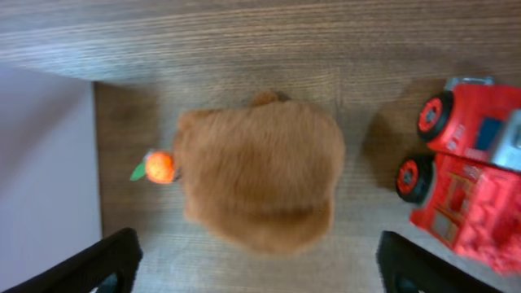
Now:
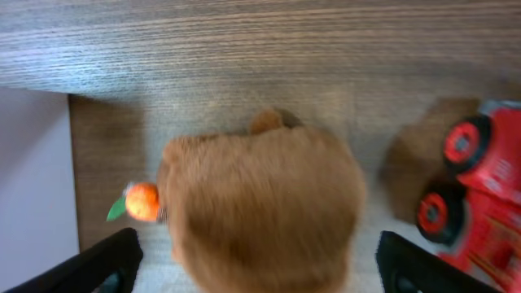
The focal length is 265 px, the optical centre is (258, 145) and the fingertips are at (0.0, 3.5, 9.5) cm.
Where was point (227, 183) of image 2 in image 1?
[231, 140]
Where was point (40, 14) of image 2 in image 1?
[68, 13]
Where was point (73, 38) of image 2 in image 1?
[97, 33]
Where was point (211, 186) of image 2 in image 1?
[218, 145]
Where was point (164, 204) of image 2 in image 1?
[179, 165]
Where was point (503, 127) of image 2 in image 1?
[461, 98]
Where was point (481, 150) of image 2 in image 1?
[445, 119]
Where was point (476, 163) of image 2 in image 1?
[442, 130]
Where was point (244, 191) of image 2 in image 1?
[244, 144]
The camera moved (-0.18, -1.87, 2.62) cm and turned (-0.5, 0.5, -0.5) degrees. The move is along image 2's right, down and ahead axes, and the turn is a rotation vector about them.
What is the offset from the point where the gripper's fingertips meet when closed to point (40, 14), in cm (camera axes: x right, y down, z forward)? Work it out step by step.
Match in image 1: (68, 13)
Lens distortion: small
With the camera's turn undone = (68, 13) rotated by (0.5, -0.5, 0.5) degrees = (65, 8)
Disparity in x = 65 - 40 = 25 px
Pixels from centre = 65 - 258 = -193 px
Depth = (focal length * move right - pixels from centre * move ahead) / disparity = (265 * (-0.18) - (-193) * 2.62) / 25 = (-47.7 - (-505.66)) / 25 = 457.96 / 25 = 18.3 cm
Right of the camera: about -15.2 cm
Down from the camera: about -9.2 cm
Offset = (right, down, depth) - fingertips = (-15.2, -9.2, 18.3) - (0.0, 3.5, 9.5) = (-15.2, -12.7, 8.8) cm
Between the fingers? no
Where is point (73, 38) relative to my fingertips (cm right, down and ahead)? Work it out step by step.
Match in image 1: (97, 33)
Lens distortion: small
With the camera's turn undone = (97, 33) rotated by (0.5, -0.5, 0.5) degrees = (94, 28)
Disparity in x = 94 - 73 = 21 px
Pixels from centre = 94 - 258 = -164 px
Depth = (focal length * move right - pixels from centre * move ahead) / disparity = (265 * (-0.18) - (-164) * 2.62) / 21 = (-47.7 - (-429.68)) / 21 = 381.98 / 21 = 18.2 cm
Right of the camera = (x - centre x) * depth / focal length = (73 - 258) * 18.2 / 265 = -12.7 cm
Down from the camera = (y - centre y) * depth / focal length = (38 - 145) * 18.2 / 265 = -7.3 cm
Offset = (right, down, depth) - fingertips = (-12.7, -7.3, 18.2) - (0.0, 3.5, 9.5) = (-12.7, -10.8, 8.7) cm
Between the fingers? no
